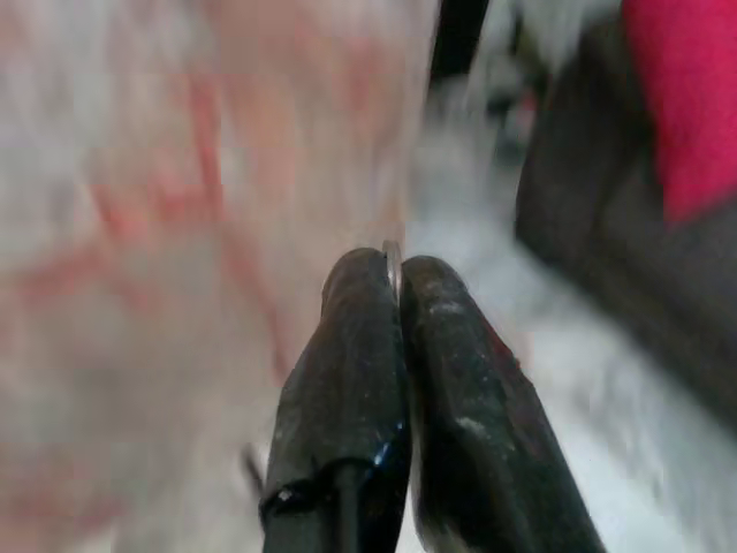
closest to lens, the spot at pixel (392,181) or the spot at pixel (225,63):
The spot at pixel (225,63).
farther from lens, the spot at pixel (661,343) or the spot at pixel (326,129):
The spot at pixel (661,343).
the spot at pixel (373,47) vs the spot at pixel (154,66) depth delta:
0.065 m.
camera-to-spot at pixel (682,73) distance:
0.615 m.
